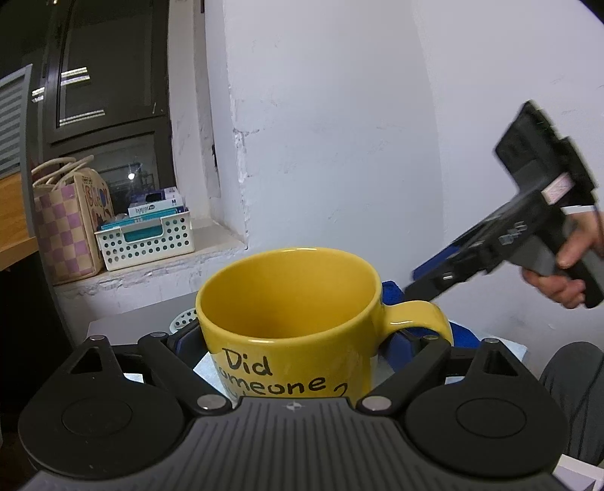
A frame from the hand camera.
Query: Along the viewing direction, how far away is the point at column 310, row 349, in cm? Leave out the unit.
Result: 8.7
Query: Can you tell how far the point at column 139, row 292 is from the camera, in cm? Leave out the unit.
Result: 46.8
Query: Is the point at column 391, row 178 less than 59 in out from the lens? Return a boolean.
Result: True
